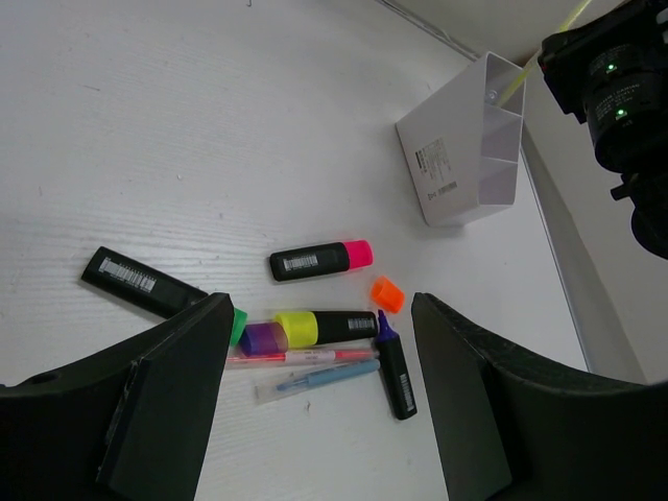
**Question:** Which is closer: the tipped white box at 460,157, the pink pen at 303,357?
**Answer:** pink pen

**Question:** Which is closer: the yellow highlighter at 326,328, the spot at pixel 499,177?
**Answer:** yellow highlighter at 326,328

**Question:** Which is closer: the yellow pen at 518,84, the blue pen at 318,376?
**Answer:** blue pen

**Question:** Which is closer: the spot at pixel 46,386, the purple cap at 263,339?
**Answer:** spot at pixel 46,386

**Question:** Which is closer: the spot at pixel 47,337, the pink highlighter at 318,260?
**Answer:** spot at pixel 47,337

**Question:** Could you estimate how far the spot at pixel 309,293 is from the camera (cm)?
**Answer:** 34.9

